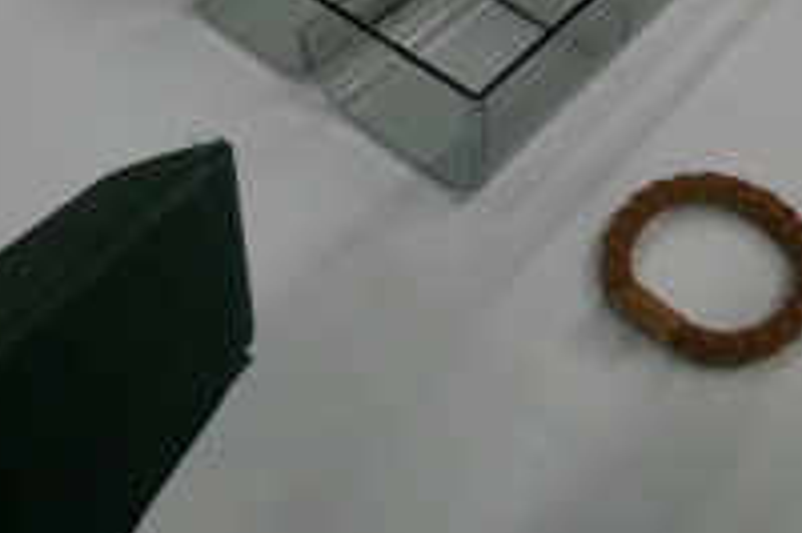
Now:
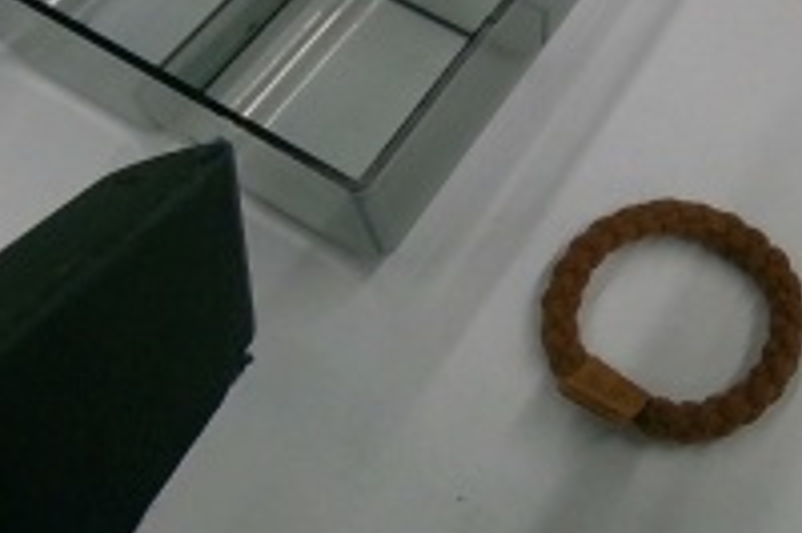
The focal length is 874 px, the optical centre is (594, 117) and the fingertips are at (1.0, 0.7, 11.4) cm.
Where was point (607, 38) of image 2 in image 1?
[676, 52]
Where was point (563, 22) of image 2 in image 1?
[638, 37]
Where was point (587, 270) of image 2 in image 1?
[643, 219]
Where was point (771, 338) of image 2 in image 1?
[794, 290]
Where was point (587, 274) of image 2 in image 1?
[643, 223]
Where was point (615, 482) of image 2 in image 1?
[650, 390]
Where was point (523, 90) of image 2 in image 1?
[600, 83]
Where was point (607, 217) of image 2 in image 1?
[665, 179]
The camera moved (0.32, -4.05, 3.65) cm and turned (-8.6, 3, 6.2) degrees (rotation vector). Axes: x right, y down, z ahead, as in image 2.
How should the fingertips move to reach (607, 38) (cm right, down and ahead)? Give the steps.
Same point in image 1: (676, 52)
Lens distortion: small
Corrected for the turn = (676, 52) rotated by (8.6, -3, -6.2) degrees = (617, -88)
Disparity in y = -88 − 38 = -126 px
Pixels from centre = -88 − 117 = -205 px
Depth = (focal length × move down − pixels from centre × move ahead) / disparity = (874 × (-4.05) − (-205) × 3.65) / (-126) = (-3539.7 − (-748.25)) / (-126) = -2791.45 / (-126) = 22.2 cm
Right of the camera = (x − centre x) × depth / focal length = (607 − 594) × 22.2 / 874 = 0.3 cm
Down from the camera = (y − centre y) × depth / focal length = (38 − 117) × 22.2 / 874 = -2.0 cm
From the fingertips = (right, down, depth) − fingertips = (0.3, -2.0, 22.2) − (1.0, 0.7, 11.4) = (-0.7, -2.7, 10.8) cm
Between the fingers? no
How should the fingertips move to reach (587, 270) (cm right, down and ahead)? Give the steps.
Same point in image 1: (643, 219)
Lens distortion: small
Corrected for the turn = (643, 219) rotated by (8.6, -3, -6.2) degrees = (601, 84)
Disparity in y = 84 − 270 = -186 px
Pixels from centre = 84 − 117 = -33 px
Depth = (focal length × move down − pixels from centre × move ahead) / disparity = (874 × (-4.05) − (-33) × 3.65) / (-186) = (-3539.7 − (-120.45)) / (-186) = -3419.25 / (-186) = 18.4 cm
Right of the camera = (x − centre x) × depth / focal length = (587 − 594) × 18.4 / 874 = -0.1 cm
Down from the camera = (y − centre y) × depth / focal length = (270 − 117) × 18.4 / 874 = 3.2 cm
From the fingertips = (right, down, depth) − fingertips = (-0.1, 3.2, 18.4) − (1.0, 0.7, 11.4) = (-1.1, 2.5, 7.0) cm
Between the fingers? no
